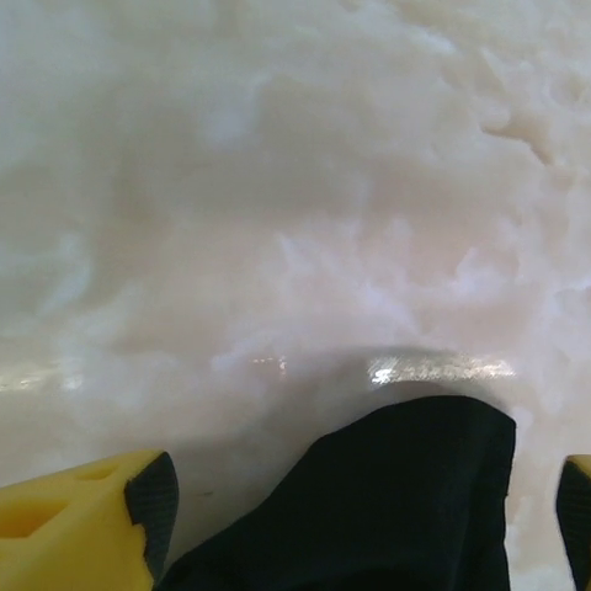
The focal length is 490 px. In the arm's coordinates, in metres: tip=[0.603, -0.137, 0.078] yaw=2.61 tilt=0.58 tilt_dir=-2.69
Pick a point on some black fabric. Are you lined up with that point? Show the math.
Black fabric: pixel (390, 505)
Spot straight below the gripper: (303, 416)
Gap right in the picture ≈ 0.016 m
Gap up in the picture ≈ -0.018 m
Picture right, in the arm's axes = (cos(yaw), sin(yaw)) = (cos(2.61), sin(2.61)) = (-0.862, 0.507)
Picture up, in the arm's axes = (-sin(yaw), cos(yaw)) = (-0.507, -0.862)
Move = gap right · picture right + gap up · picture up = 0.016 · (-0.862, 0.507) + (-0.018) · (-0.507, -0.862) = (-0.005, 0.024) m
Target = tip + move = (0.603, -0.137) + (-0.005, 0.024) = (0.598, -0.113) m
Distance to move = √((-0.005)² + 0.024²) = 0.025 m
Lined up (within 0.02 m)? 0.025 ≥ 0.02, so no
